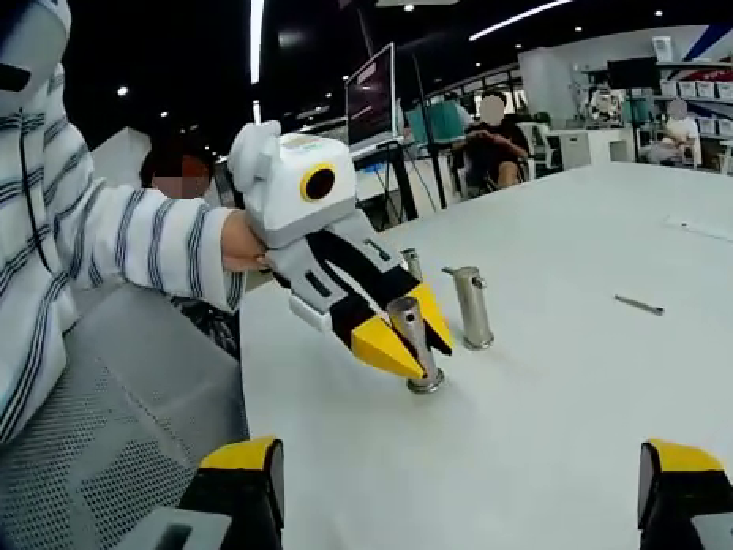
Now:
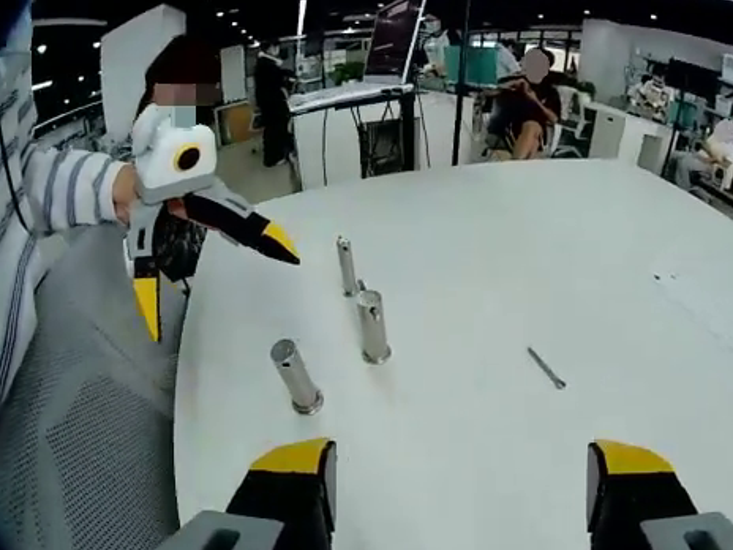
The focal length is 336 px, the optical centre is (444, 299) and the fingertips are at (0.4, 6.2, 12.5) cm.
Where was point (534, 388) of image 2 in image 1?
[637, 322]
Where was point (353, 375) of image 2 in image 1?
[463, 359]
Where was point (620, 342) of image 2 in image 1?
[682, 271]
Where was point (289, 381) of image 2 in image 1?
[415, 340]
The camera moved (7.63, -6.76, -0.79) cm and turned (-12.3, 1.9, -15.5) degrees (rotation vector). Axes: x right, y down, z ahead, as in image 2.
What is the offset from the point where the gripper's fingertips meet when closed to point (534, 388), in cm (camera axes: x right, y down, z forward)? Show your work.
In image 1: (637, 322)
Lens distortion: large, but it has little effect on this depth
Corrected for the turn = (637, 322) rotated by (12.3, -1.9, 15.5) degrees = (618, 299)
Parallax in y = 299 − 388 = -89 px
Pixels from centre = 299 − 299 = 0 px
Depth = (focal length × move down − pixels from centre × move ahead) ÷ parallax = (336 × (-6.76) − 0 × (-0.79)) ÷ (-89) = (-2271.36 − 0) ÷ (-89) = -2271.36 ÷ (-89) = 25.5 cm
Right of the camera ≈ 7.2 cm
Down from the camera ≈ 7.1 cm
Offset = (right, down, depth) − fingertips = (7.2, 7.1, 25.5) − (0.4, 6.2, 12.5) = (6.8, 0.9, 13.0) cm
Between the fingers? no
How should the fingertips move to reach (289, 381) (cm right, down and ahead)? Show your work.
In image 1: (415, 340)
Lens distortion: too large to triangulate
Estimated depth ≈ 21.3 cm
Right of the camera ≈ -10.9 cm
Down from the camera ≈ 5.8 cm
Offset = (right, down, depth) − fingertips = (-10.9, 5.8, 21.3) − (0.4, 6.2, 12.5) = (-11.3, -0.4, 8.8) cm
Between the fingers? no
